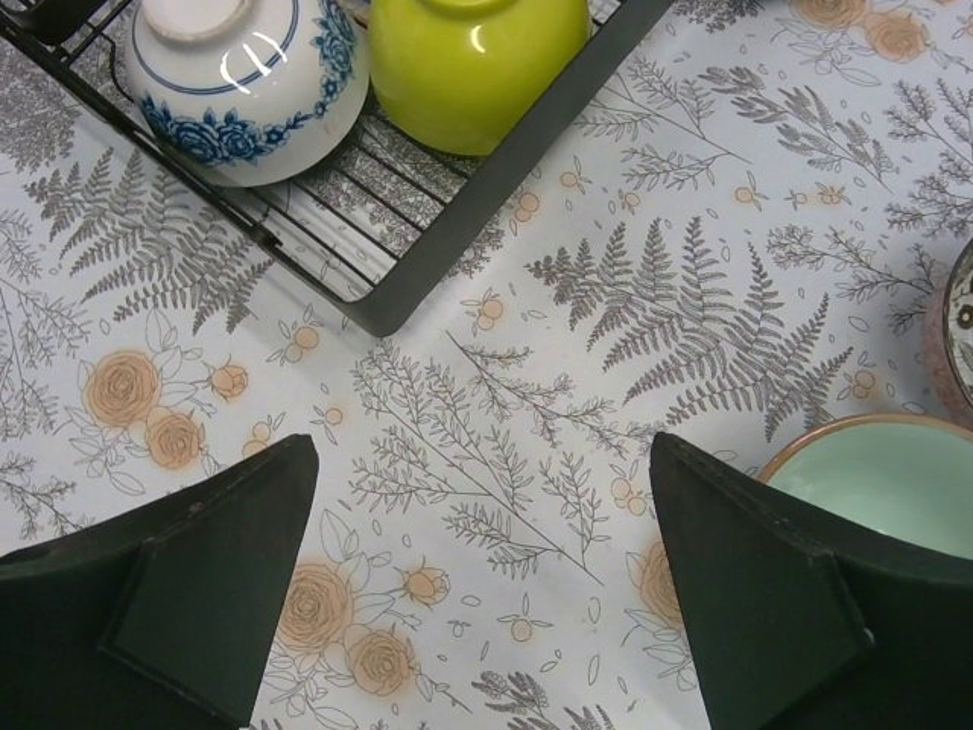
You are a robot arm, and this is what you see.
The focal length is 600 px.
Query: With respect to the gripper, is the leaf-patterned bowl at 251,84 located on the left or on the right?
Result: left
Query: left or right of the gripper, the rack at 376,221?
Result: left
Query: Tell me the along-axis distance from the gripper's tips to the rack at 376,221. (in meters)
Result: 0.177 meters
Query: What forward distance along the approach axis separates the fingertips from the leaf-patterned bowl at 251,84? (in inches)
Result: 7.0 inches
